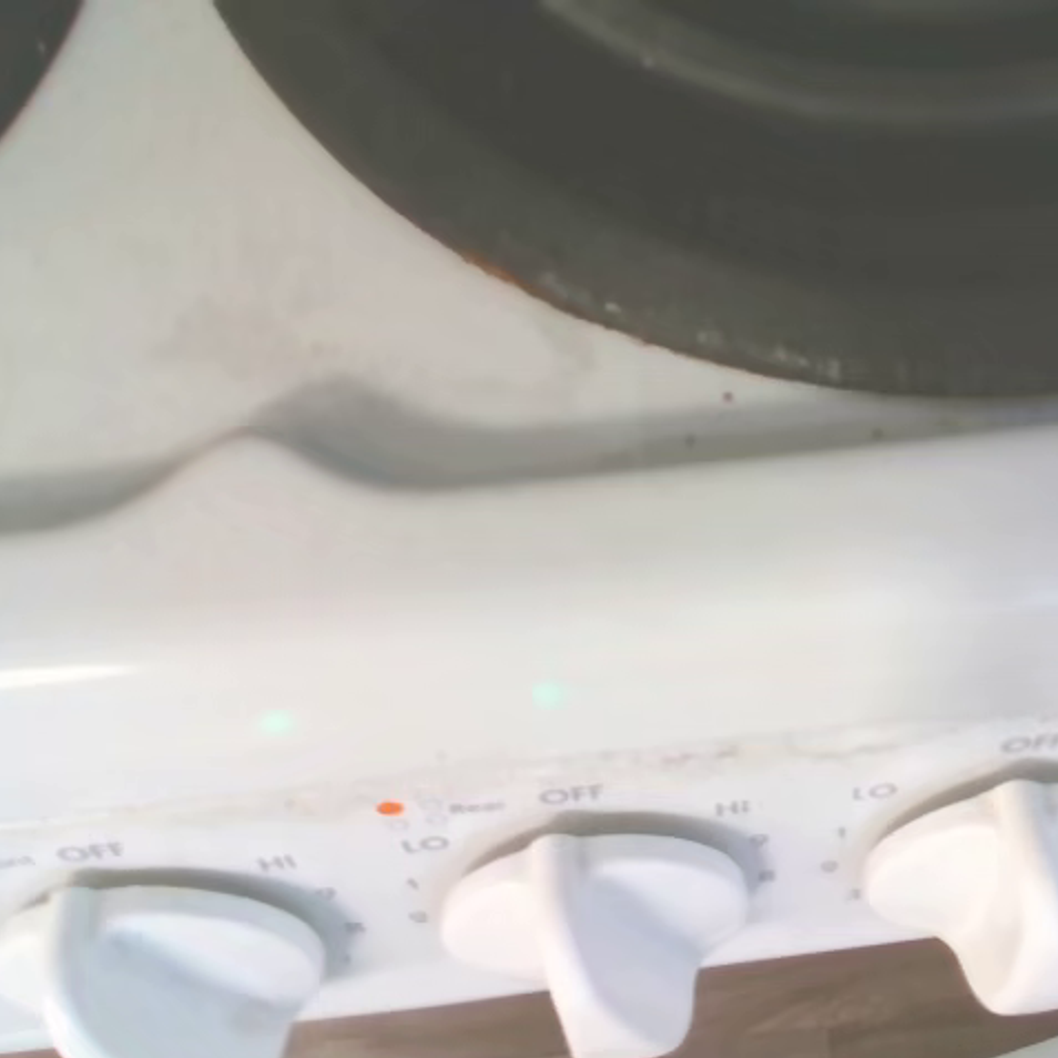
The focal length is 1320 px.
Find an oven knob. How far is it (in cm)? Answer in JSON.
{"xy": [602, 919], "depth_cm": 20.2}
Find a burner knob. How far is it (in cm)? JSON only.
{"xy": [138, 974], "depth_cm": 19.8}
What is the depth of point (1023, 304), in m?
0.184
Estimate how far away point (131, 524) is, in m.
0.170
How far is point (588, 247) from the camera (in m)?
0.185
